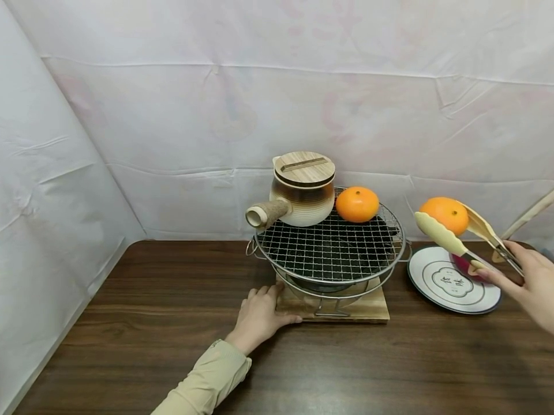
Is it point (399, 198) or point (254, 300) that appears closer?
point (254, 300)

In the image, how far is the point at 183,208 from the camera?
0.61 meters

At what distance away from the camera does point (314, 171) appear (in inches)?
16.43

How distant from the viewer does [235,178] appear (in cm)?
54.4

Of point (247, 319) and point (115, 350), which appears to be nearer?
point (247, 319)

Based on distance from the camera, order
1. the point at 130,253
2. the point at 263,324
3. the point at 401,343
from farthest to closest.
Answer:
the point at 130,253 > the point at 401,343 > the point at 263,324

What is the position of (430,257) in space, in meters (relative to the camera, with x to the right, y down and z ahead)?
(0.349, 0.126, 0.592)

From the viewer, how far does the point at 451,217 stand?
390mm

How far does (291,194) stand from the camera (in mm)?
440

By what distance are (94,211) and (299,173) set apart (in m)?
0.43

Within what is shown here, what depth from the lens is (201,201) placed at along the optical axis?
0.59 meters

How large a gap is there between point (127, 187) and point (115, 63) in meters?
0.27

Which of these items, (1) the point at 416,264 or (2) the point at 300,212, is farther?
(1) the point at 416,264

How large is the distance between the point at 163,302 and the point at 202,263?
0.12 meters

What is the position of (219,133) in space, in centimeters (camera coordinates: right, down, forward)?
(-10.1, -14.6, 48.0)

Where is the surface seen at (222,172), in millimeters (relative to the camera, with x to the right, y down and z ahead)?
(-107, -77, 534)

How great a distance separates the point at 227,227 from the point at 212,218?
4.7 cm

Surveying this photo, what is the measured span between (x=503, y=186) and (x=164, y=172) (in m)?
0.67

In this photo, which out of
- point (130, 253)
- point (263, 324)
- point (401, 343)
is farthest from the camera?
point (130, 253)

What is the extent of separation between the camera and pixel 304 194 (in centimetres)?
44.9

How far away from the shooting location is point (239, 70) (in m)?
0.40

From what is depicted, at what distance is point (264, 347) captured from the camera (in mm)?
479

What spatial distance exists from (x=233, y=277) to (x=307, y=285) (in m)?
0.19
